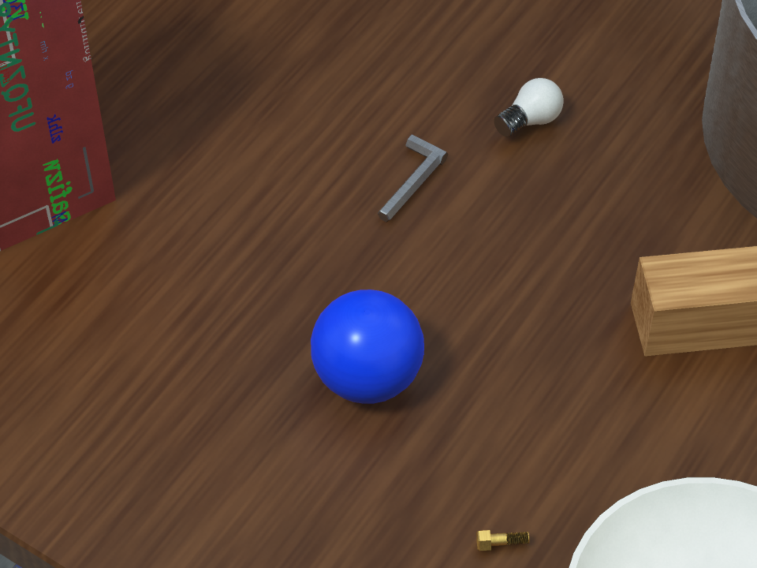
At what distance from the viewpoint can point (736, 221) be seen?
0.965 metres

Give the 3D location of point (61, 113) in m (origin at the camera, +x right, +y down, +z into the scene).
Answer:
(-0.163, -0.087, 0.901)

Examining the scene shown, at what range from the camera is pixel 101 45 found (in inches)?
41.20

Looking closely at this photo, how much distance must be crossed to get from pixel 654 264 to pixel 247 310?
8.39 inches

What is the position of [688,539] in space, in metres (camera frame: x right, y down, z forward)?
(0.147, 0.121, 0.834)

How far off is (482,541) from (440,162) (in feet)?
0.801

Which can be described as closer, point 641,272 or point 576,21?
point 641,272

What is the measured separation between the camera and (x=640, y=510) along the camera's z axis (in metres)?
0.828

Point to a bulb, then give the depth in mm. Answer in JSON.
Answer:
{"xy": [531, 106], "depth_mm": 989}

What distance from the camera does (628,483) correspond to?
863 mm

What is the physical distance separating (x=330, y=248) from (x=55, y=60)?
181 millimetres

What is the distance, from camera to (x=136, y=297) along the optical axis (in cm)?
93.1

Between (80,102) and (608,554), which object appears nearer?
(608,554)

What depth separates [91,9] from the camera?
1065mm

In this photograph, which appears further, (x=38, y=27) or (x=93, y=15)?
(x=93, y=15)

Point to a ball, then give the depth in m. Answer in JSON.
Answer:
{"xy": [367, 346], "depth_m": 0.849}

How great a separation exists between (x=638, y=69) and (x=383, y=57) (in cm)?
15.0

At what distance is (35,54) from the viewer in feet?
2.830

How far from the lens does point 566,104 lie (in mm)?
1019
